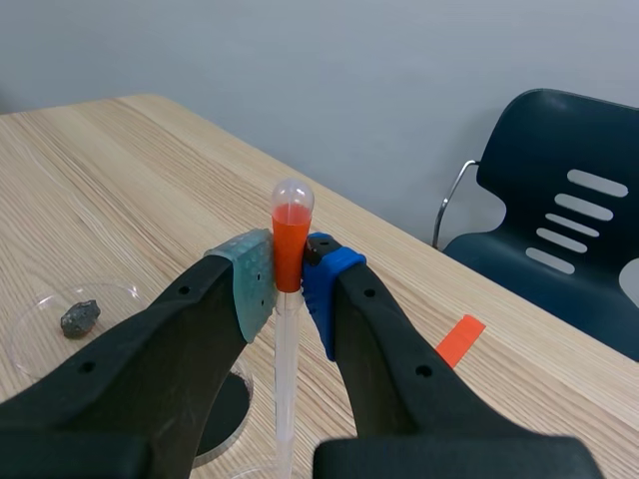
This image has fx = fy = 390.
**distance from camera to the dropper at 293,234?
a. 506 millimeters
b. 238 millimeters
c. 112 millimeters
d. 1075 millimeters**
c. 112 millimeters

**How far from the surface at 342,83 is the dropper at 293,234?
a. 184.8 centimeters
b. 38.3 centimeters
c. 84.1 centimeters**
c. 84.1 centimeters

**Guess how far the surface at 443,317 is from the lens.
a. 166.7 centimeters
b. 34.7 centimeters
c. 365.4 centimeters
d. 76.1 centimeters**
b. 34.7 centimeters

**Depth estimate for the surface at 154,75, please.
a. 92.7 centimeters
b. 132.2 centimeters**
a. 92.7 centimeters

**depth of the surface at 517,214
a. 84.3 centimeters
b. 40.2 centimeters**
a. 84.3 centimeters

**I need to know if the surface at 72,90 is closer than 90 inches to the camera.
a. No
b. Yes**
b. Yes

